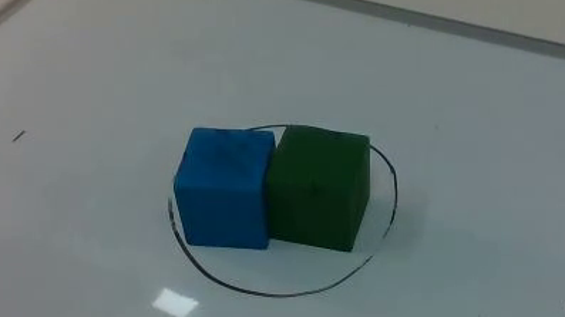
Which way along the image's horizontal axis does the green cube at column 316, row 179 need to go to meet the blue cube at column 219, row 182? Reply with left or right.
Left
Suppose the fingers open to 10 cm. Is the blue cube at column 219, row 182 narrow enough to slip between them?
Yes
